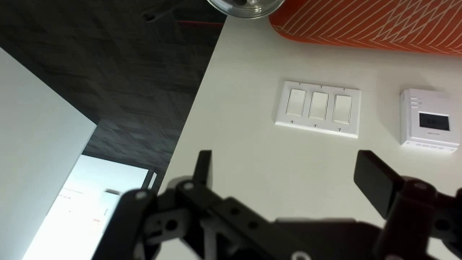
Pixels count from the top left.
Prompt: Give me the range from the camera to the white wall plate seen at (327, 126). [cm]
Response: Looks like 52.7 centimeters.

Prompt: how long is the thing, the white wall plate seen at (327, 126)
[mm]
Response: I'd say 163 millimeters.

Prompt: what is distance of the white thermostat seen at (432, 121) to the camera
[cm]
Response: 48.9 centimeters or so.

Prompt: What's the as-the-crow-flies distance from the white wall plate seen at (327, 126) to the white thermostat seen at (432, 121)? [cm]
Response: It's about 18.4 centimeters.

